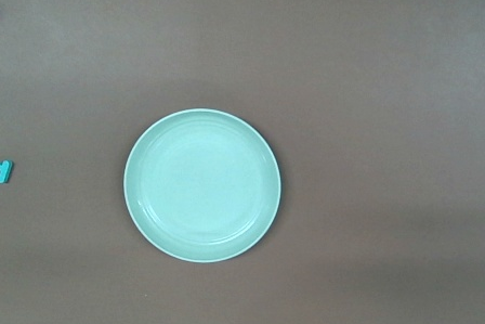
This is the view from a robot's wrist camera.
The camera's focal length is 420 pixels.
Measured across, the blue plate at <202, 181> comes to twenty centimetres.
